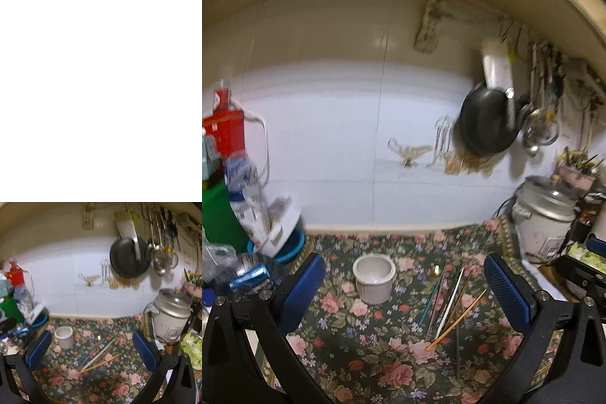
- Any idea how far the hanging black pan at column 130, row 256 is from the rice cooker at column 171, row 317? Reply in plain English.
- Between the hanging black pan at column 130, row 256 and the rice cooker at column 171, row 317, the distance is 14.4 inches.
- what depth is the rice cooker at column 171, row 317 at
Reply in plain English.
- Looking through the camera, the rice cooker at column 171, row 317 is about 15.0 inches away.
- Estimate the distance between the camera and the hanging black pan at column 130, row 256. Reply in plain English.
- In camera coordinates, the hanging black pan at column 130, row 256 has a depth of 16.5 inches.
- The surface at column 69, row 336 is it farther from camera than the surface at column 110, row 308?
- No.
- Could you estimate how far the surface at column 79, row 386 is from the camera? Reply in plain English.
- The surface at column 79, row 386 is at a depth of 10.4 inches.
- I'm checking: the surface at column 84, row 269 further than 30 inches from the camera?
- No.
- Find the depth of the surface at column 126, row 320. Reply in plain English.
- From the viewpoint of this photo, the surface at column 126, row 320 is 23.6 inches away.
